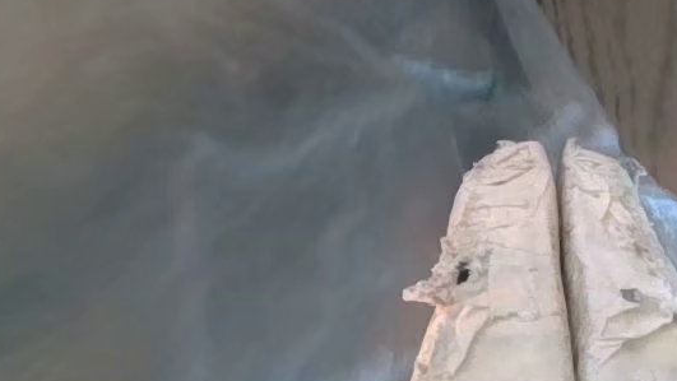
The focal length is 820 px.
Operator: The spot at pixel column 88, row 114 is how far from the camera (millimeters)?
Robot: 435 mm
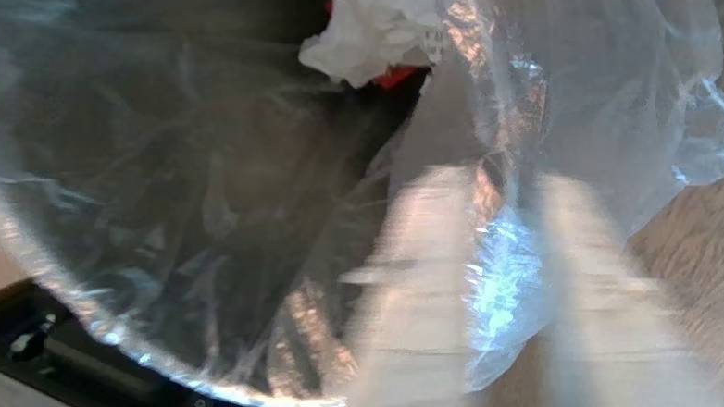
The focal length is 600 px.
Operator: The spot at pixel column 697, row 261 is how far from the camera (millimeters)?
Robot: 419 mm
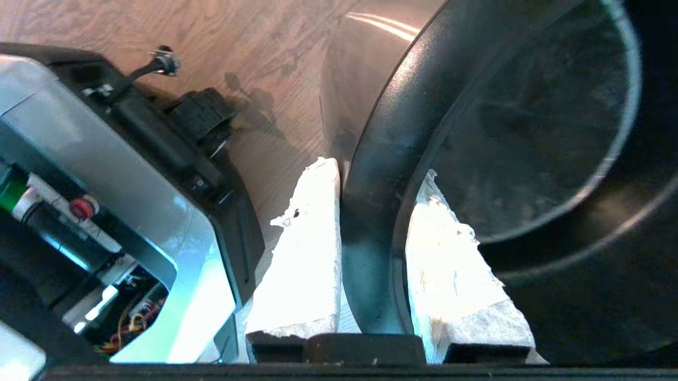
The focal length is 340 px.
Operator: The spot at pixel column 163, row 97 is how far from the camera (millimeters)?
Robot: 568 mm
